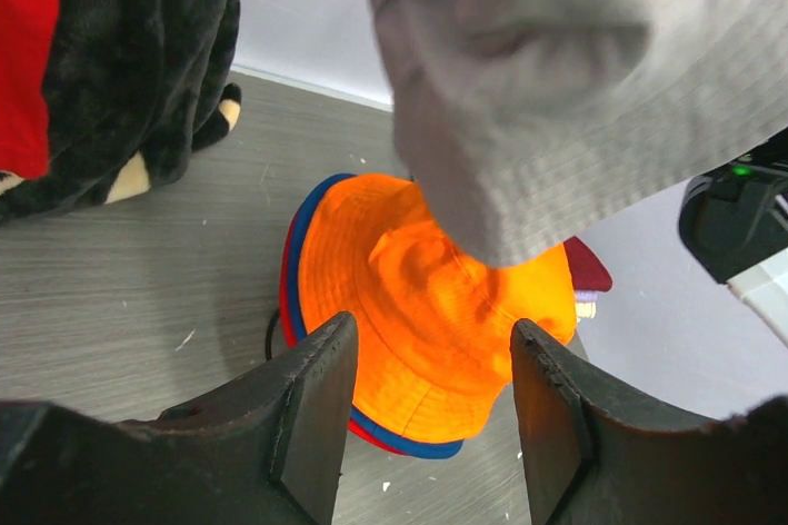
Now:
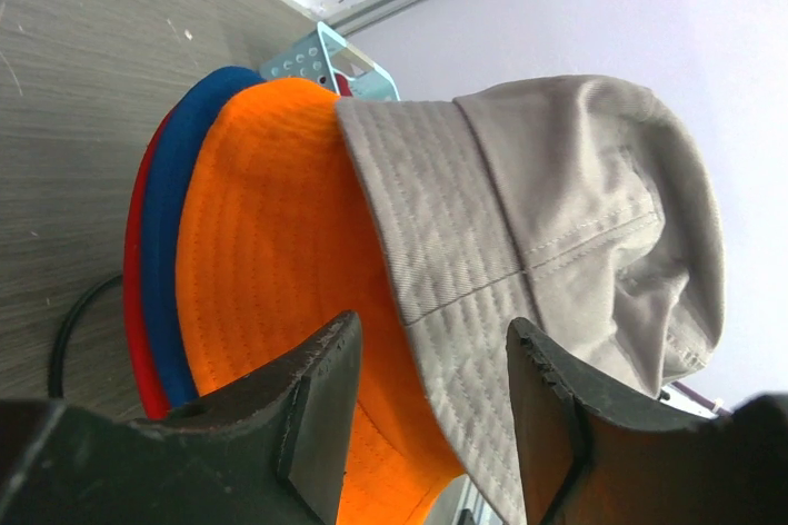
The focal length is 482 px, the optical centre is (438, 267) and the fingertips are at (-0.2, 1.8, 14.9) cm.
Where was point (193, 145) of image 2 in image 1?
[312, 209]
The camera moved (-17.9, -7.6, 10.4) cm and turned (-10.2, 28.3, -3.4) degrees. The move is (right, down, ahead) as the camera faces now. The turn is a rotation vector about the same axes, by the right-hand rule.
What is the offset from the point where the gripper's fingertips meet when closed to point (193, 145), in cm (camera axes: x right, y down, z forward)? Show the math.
Same point in image 1: (312, 209)
Lens distortion: small
With the camera's turn undone = (312, 209) rotated by (10.2, -28.3, 3.4) degrees = (-19, 63)
Parallax in x = -19 - 193 = -212 px
Pixels from centre = -19 - 438 = -457 px
Depth = (focal length * move right - pixels from centre * move ahead) / parallax = (482 * (-17.9) - (-457) * 10.4) / (-212) = (-8627.8 - (-4752.8)) / (-212) = -3875 / (-212) = 18.3 cm
Right of the camera = (x - centre x) * depth / focal length = (193 - 438) * 18.3 / 482 = -9.3 cm
Down from the camera = (y - centre y) * depth / focal length = (145 - 267) * 18.3 / 482 = -4.6 cm
Offset = (right, down, depth) - fingertips = (-9.3, -4.6, 18.3) - (-0.2, 1.8, 14.9) = (-9.1, -6.4, 3.4) cm
Between the fingers? no
